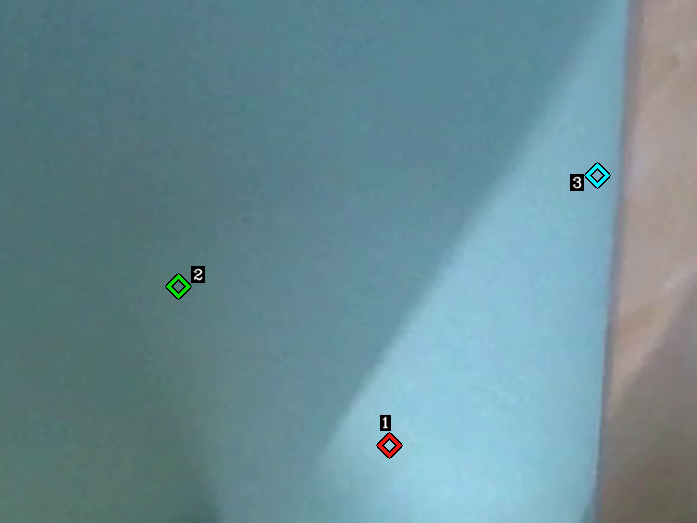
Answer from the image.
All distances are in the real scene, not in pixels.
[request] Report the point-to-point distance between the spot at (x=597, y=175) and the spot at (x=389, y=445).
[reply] 0.034 meters
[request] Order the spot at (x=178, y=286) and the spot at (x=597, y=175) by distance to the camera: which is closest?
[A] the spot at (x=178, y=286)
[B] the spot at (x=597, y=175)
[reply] A
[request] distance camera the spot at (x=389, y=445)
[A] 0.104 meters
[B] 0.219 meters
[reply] A
